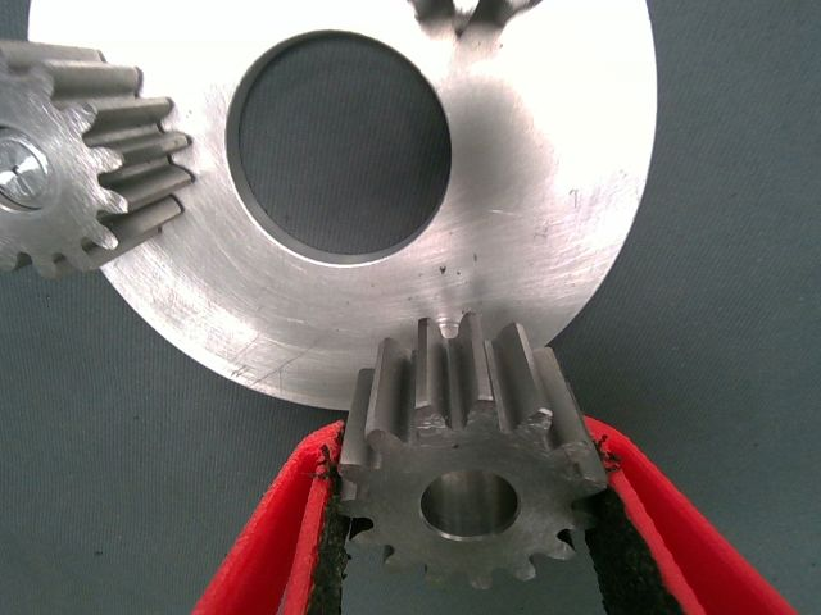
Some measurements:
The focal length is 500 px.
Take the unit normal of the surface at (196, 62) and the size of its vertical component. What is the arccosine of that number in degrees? 4
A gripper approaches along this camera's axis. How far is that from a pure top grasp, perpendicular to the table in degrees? 24
